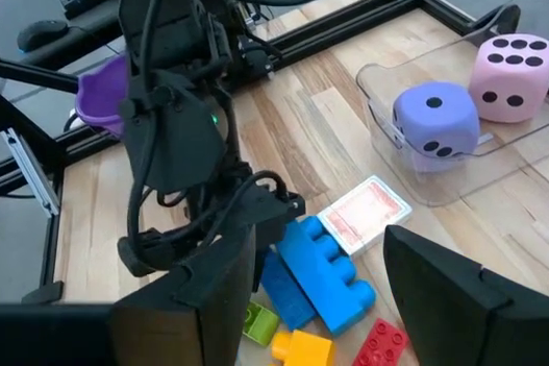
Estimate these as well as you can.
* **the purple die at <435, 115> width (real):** 8 cm
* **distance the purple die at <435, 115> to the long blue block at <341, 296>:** 22 cm
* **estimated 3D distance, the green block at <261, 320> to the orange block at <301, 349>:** 5 cm
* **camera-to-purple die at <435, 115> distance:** 37 cm
